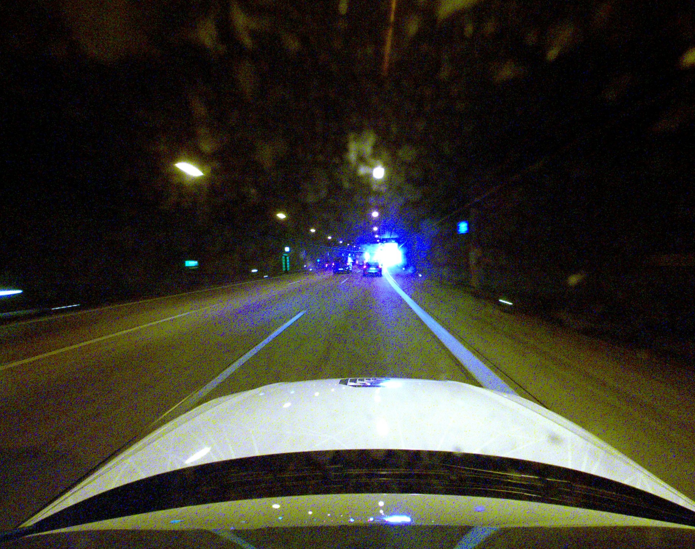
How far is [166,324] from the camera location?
812 centimetres

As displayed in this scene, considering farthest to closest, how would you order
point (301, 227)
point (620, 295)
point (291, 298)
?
point (301, 227), point (291, 298), point (620, 295)

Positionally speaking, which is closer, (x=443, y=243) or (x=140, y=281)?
(x=140, y=281)

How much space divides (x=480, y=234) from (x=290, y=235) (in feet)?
92.1

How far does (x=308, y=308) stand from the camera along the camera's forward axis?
407 inches

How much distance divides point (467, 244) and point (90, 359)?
1541 centimetres

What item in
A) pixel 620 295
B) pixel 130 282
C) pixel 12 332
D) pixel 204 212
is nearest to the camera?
pixel 620 295

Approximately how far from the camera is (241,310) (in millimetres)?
10321

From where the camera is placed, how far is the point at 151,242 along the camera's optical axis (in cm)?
1610

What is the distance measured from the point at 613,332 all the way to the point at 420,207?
683 inches

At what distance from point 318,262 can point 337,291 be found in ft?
142

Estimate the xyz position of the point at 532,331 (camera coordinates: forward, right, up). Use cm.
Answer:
(634, 382, -115)

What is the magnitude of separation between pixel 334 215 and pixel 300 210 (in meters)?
3.52

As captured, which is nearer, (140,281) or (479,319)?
(479,319)

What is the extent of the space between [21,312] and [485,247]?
16.8 metres

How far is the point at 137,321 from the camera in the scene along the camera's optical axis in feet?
28.7

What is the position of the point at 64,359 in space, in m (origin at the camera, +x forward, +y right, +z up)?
(5.42, -4.64, -1.36)

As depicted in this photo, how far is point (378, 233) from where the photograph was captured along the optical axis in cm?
4280

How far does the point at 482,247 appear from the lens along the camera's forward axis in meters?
14.0

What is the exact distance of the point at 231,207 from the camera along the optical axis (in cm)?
1867

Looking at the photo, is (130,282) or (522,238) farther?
(130,282)

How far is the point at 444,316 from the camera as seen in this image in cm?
826

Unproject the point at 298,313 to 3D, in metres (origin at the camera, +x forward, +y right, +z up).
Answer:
(9.32, -1.43, -1.13)
